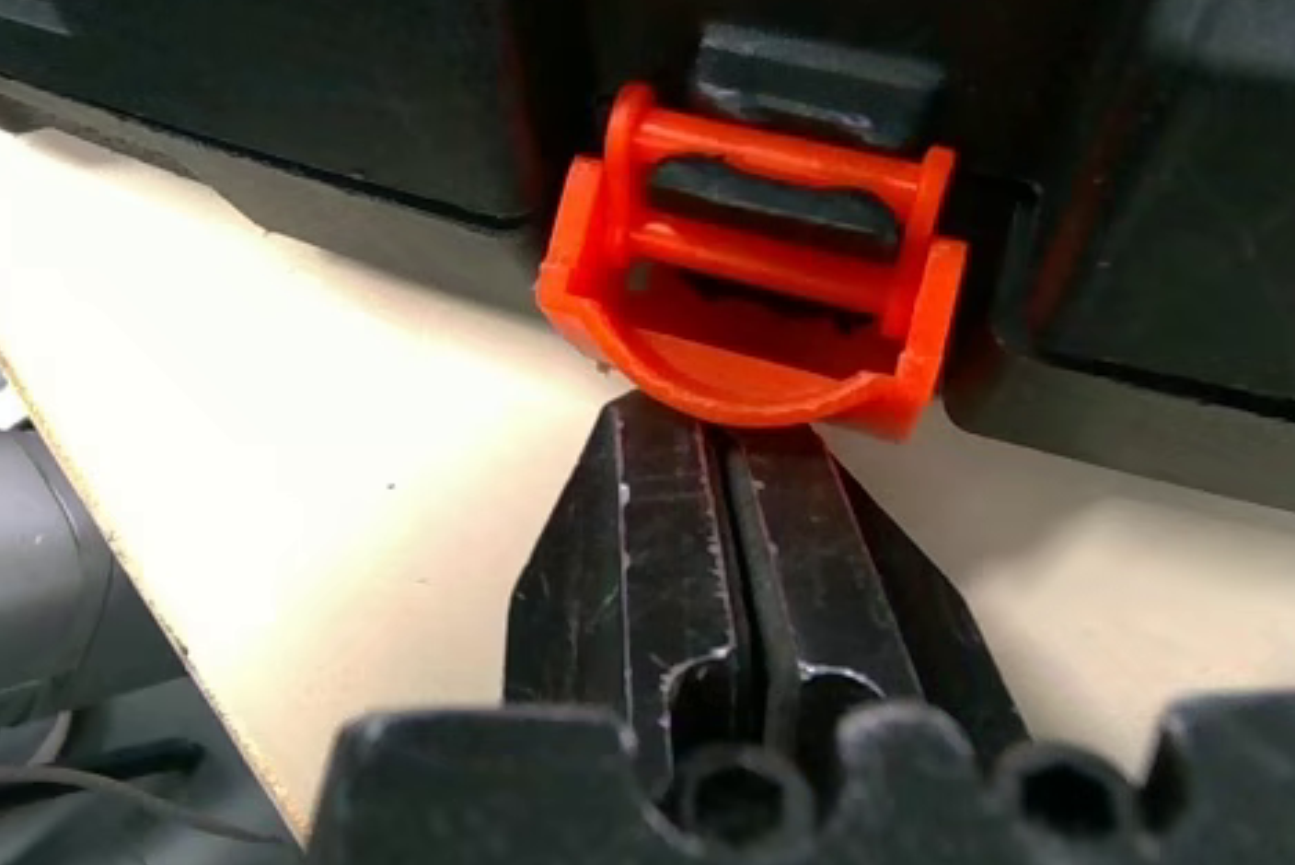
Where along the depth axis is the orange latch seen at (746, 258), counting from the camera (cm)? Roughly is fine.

8 cm

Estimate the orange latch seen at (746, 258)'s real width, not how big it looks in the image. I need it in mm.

27 mm

